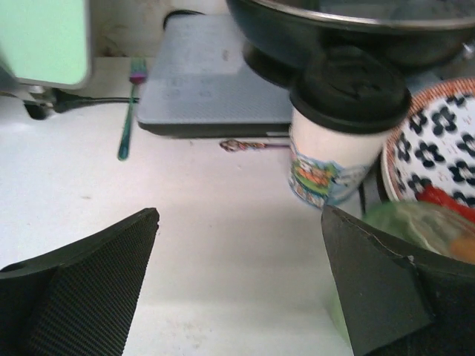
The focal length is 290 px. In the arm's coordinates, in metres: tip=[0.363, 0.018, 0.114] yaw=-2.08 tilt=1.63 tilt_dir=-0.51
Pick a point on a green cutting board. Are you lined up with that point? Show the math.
Green cutting board: pixel (45, 33)
Where the gripper would land if it went straight down: (233, 296)
Error right in the picture ≈ -0.207 m
Error up in the picture ≈ 0.242 m
Picture right, in the arm's axes = (cos(yaw), sin(yaw)) = (cos(-2.08), sin(-2.08)) = (-0.487, -0.873)
Picture up, in the arm's axes = (-sin(yaw), cos(yaw)) = (0.873, -0.487)
Move = error right × picture right + error up × picture up = -0.207 × (-0.487, -0.873) + 0.242 × (0.873, -0.487) = (0.312, 0.063) m
New position = tip + move = (0.363, 0.018) + (0.312, 0.063) = (0.675, 0.081) m
Length of the move = √(0.312² + 0.063²) = 0.318 m
Lined up (within 0.02 m)? 0.318 ≥ 0.02, so no
